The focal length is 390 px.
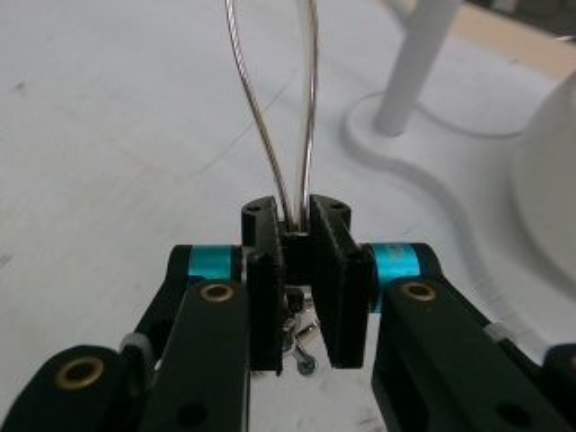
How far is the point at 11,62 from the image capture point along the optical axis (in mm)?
288

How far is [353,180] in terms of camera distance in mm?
257

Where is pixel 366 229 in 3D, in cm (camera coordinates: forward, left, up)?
(24.1, -4.6, -0.8)

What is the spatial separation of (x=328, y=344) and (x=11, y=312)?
0.631ft

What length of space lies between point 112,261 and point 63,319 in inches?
1.54

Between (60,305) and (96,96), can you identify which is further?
(96,96)

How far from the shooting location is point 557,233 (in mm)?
194

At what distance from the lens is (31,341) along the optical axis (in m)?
0.192

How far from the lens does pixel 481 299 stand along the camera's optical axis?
224mm

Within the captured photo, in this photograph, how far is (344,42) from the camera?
0.318m

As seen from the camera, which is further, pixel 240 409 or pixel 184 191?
pixel 184 191

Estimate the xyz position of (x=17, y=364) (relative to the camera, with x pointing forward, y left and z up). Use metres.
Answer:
(0.186, 0.138, -0.076)

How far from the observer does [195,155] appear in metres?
0.257

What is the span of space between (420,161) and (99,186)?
203 mm

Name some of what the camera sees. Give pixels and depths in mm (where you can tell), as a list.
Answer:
- thin silver hoop necklace (265, 135)
- stand (418, 62): 220 mm

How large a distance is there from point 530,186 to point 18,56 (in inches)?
14.29

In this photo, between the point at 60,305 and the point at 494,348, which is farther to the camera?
the point at 60,305

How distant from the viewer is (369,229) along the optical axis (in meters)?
0.241
